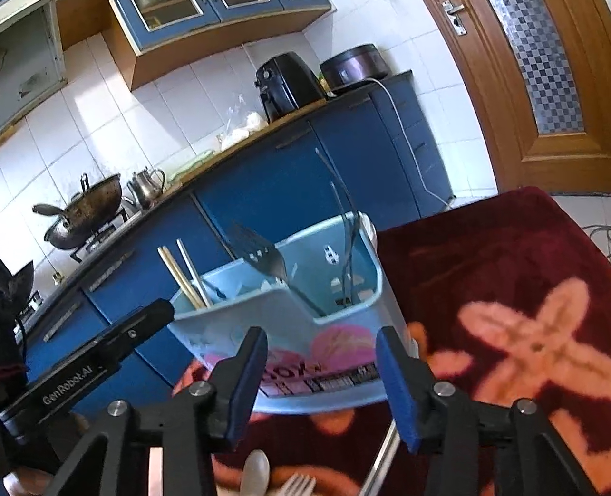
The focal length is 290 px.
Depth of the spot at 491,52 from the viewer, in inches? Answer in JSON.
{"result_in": 34.0}
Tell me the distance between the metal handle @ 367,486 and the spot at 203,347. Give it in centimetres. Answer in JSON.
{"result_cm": 17.2}
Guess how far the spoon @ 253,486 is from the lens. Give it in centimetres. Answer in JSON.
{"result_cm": 17.6}
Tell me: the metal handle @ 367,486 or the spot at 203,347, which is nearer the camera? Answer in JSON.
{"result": "metal handle @ 367,486"}
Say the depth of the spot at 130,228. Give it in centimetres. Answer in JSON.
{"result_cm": 61.4}
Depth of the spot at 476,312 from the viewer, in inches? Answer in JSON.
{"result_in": 9.3}
